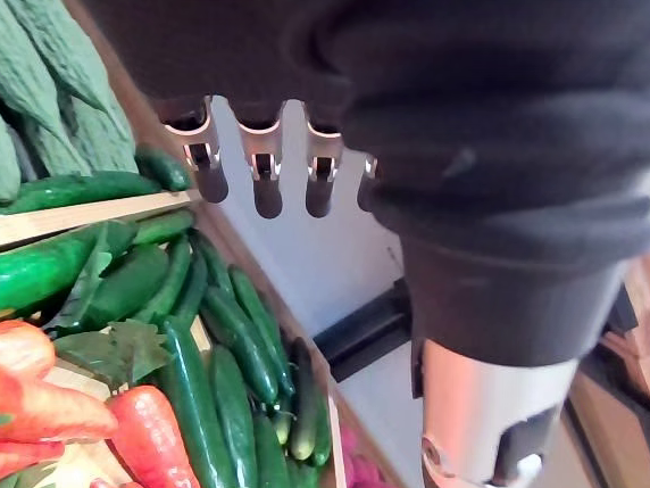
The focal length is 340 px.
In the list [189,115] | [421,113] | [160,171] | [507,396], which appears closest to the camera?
[421,113]

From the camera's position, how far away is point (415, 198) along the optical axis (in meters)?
0.065

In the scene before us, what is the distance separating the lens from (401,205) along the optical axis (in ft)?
0.219

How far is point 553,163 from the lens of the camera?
5.0cm

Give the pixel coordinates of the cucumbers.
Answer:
(230, 394)

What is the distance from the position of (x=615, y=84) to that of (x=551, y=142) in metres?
0.010

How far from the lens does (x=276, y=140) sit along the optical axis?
0.525 ft

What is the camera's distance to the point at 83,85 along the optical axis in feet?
0.984

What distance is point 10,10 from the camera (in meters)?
0.279

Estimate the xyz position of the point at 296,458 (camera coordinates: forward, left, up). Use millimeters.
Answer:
(449, 38, -285)

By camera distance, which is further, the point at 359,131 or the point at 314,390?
the point at 314,390

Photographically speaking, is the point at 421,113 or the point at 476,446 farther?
the point at 476,446

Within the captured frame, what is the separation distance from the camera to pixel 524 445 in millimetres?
92

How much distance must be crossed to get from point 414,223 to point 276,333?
0.505 m

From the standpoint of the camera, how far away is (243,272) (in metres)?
0.580

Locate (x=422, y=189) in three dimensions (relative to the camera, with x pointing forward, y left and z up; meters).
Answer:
(0.063, -0.018, 0.010)
